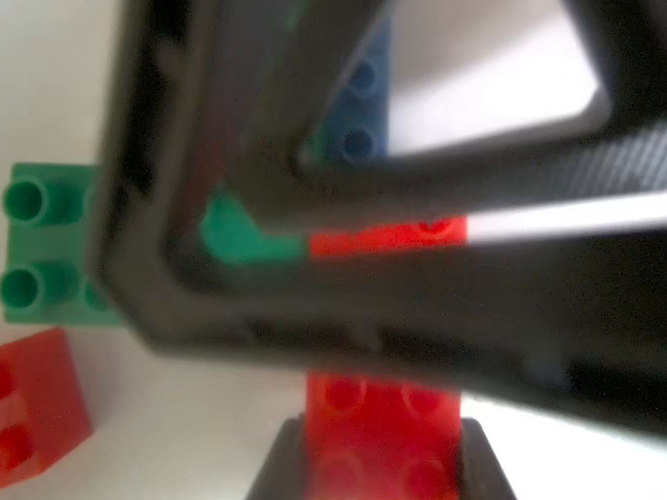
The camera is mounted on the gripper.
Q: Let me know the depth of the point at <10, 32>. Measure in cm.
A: 12.7 cm.
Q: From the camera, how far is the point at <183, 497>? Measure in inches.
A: 5.2 in.
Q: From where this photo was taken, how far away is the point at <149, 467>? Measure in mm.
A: 133 mm.
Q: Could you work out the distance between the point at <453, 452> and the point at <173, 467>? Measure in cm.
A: 8.7 cm.
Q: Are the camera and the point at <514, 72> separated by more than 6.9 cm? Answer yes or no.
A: Yes.
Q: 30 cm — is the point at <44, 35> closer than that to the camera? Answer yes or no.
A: Yes.
